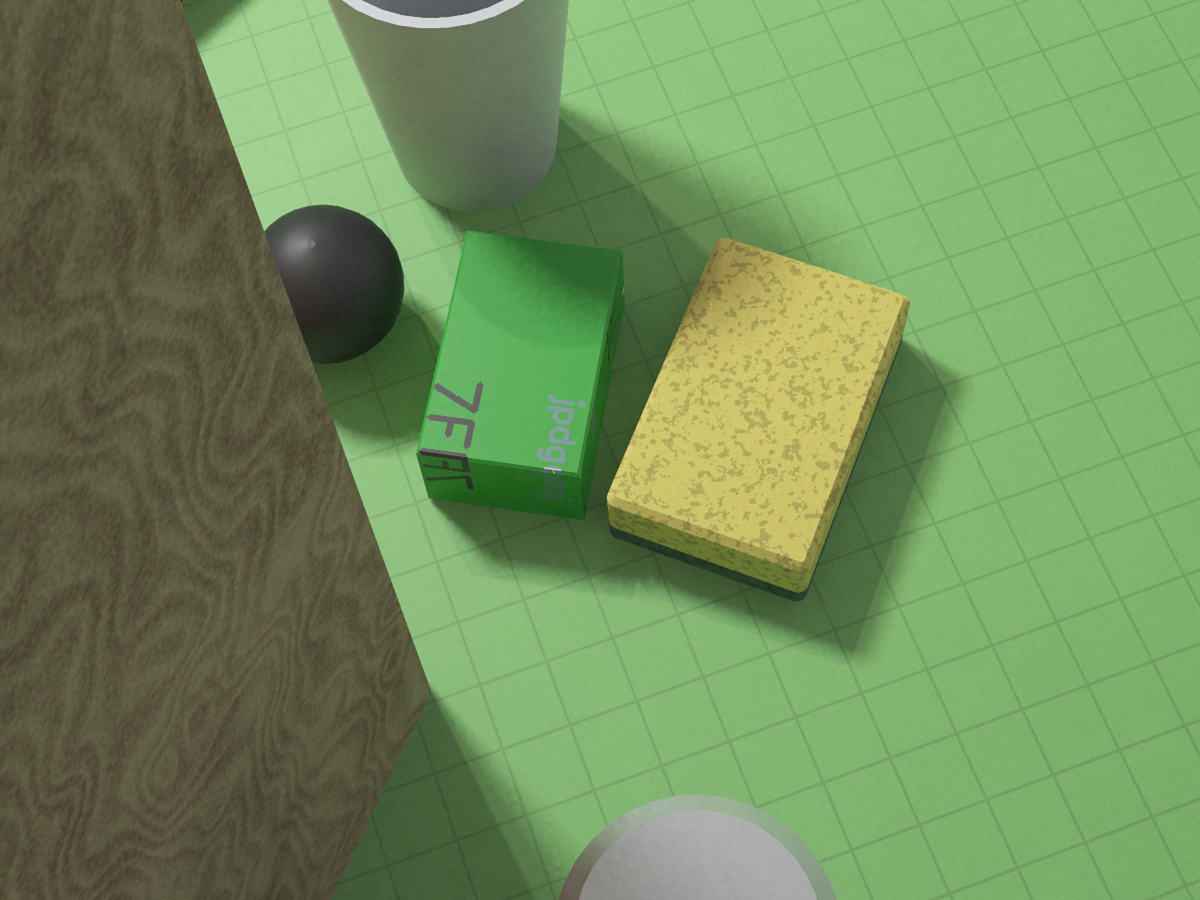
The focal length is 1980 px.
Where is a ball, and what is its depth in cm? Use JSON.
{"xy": [337, 279], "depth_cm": 52.5}
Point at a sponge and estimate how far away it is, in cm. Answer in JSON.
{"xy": [758, 418], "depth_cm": 52.1}
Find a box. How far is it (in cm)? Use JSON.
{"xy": [523, 375], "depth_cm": 52.2}
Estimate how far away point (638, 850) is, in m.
0.365
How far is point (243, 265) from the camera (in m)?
0.304
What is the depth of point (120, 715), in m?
0.323
